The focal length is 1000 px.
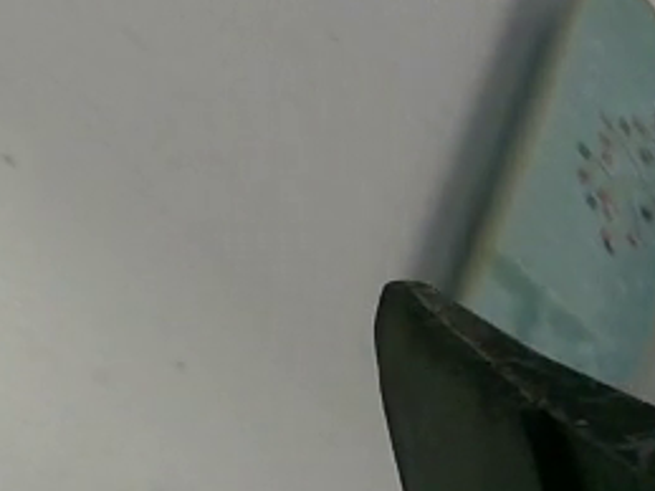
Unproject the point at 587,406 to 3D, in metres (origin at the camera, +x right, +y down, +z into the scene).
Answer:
(0.024, 0.015, 0.100)

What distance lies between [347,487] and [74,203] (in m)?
0.168

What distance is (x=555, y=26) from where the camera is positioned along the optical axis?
0.486 meters

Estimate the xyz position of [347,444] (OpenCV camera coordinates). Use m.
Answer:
(0.007, 0.077, 0.400)

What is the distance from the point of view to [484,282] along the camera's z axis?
43.7cm

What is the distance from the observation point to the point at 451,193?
17.25 inches

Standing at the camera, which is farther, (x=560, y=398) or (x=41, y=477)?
(x=41, y=477)

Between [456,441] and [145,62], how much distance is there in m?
0.230

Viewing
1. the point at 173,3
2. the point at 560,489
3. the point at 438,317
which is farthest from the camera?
the point at 173,3

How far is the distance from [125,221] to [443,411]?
0.212 m

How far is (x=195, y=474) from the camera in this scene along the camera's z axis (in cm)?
34.5

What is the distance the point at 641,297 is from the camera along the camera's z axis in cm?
51.5

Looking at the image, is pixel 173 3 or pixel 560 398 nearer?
pixel 560 398

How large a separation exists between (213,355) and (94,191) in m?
0.076

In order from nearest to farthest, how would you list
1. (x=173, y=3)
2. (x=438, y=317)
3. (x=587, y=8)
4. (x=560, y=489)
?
(x=560, y=489) → (x=438, y=317) → (x=173, y=3) → (x=587, y=8)

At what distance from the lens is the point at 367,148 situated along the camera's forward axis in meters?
0.398

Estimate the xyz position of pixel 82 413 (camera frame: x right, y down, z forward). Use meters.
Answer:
(-0.078, 0.054, 0.310)

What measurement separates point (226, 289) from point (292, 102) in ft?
0.242

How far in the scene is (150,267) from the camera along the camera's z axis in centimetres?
32.6

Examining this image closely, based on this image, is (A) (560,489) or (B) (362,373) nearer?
(A) (560,489)

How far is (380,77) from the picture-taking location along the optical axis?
40.2cm

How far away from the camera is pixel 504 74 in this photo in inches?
18.16

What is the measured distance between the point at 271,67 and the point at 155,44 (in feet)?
0.172
